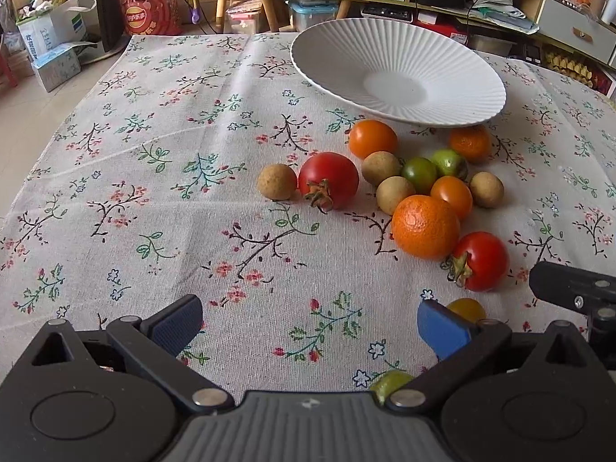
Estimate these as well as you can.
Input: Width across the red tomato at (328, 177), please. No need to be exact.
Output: about 4 centimeters
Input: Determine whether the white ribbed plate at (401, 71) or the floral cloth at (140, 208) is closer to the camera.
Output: the floral cloth
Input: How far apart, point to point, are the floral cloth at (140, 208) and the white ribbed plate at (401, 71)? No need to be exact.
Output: about 29 centimeters
